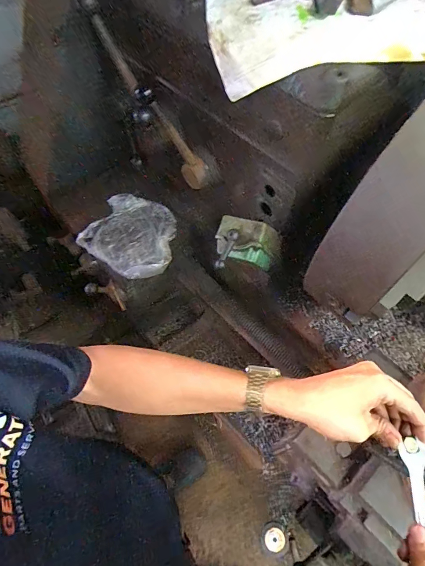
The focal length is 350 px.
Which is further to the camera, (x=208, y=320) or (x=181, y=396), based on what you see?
(x=208, y=320)

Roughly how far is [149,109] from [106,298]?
1.952 feet

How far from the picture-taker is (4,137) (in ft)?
3.755

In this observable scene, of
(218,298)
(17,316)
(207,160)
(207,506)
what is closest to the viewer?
(207,160)

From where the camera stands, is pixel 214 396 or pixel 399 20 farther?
pixel 399 20

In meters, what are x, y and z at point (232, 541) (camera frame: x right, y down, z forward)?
(0.070, 0.890, 1.219)

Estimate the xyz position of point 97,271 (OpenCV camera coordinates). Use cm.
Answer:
(-31.5, -3.2, 96.9)

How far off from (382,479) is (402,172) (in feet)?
1.386

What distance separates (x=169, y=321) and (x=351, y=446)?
0.578 meters

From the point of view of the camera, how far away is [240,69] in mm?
485

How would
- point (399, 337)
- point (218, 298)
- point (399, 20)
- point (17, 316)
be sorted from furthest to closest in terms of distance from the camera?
point (17, 316)
point (218, 298)
point (399, 337)
point (399, 20)

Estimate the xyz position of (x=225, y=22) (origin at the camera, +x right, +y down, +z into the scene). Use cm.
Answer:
(1.8, -36.9, 50.1)

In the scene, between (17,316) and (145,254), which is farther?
(17,316)

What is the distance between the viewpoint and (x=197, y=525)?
1.257 meters

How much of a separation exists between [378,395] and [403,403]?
25mm

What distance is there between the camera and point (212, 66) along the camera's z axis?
539 millimetres

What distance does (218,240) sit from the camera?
2.041 ft

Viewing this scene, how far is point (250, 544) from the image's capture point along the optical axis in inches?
47.44

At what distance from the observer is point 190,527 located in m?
1.248

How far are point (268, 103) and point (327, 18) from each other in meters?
0.130

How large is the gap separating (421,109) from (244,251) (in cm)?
31.1

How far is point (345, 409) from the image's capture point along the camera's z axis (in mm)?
341

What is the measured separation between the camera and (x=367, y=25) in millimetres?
474
